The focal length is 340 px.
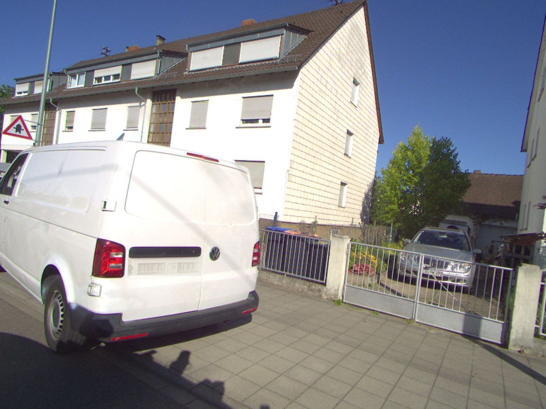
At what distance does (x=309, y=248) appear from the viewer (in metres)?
6.25

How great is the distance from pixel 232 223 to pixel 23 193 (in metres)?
2.79

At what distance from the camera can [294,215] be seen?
14197mm

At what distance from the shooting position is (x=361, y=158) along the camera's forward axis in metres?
20.3

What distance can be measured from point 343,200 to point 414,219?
4079mm

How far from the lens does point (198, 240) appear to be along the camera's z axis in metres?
3.13

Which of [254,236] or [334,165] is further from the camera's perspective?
[334,165]

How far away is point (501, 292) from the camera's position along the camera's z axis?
8.66 meters

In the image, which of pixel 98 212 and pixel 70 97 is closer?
pixel 98 212

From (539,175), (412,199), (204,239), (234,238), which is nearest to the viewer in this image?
(204,239)

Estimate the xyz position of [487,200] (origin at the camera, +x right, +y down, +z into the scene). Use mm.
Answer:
(14766, -289, 22551)

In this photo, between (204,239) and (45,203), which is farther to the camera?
(45,203)

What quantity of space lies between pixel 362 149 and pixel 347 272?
51.2ft

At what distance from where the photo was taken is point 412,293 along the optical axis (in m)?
7.37

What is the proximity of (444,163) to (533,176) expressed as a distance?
4.62 m

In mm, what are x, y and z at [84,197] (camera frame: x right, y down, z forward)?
(-1632, -61, 3009)

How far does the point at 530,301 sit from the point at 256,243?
3780mm

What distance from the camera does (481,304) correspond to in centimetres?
699

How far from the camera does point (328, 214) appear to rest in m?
17.1

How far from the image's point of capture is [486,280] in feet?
34.6

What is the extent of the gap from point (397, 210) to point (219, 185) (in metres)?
15.7

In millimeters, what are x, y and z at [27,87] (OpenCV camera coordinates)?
(-19470, -8959, 27929)

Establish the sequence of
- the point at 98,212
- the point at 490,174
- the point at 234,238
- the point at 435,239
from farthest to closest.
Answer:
the point at 490,174, the point at 435,239, the point at 234,238, the point at 98,212
